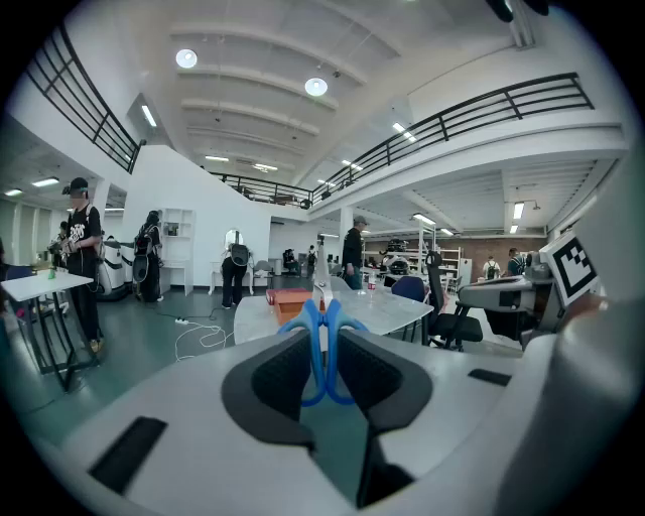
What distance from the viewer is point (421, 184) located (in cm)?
226.8

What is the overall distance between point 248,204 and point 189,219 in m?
1.461

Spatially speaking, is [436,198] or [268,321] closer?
[268,321]

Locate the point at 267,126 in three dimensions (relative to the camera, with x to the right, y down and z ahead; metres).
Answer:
(-2.261, -5.363, 4.883)

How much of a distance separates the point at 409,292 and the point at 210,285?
3.753m

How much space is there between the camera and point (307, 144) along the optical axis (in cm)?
609.2

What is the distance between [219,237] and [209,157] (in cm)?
583.0

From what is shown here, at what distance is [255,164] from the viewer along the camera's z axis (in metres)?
6.784

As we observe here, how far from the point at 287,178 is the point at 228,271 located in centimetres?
785.8

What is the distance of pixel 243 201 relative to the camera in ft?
11.316

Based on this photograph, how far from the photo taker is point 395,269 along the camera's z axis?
268.3 cm

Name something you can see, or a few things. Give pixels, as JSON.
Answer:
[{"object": "scissors", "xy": [324, 345]}]

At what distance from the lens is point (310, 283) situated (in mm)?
5173

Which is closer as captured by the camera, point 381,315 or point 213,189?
point 381,315

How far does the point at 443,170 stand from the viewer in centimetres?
175.6

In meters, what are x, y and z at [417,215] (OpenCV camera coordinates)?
(2.605, -1.161, 3.713)

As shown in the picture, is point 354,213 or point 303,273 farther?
point 303,273

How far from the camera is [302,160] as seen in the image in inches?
269.51
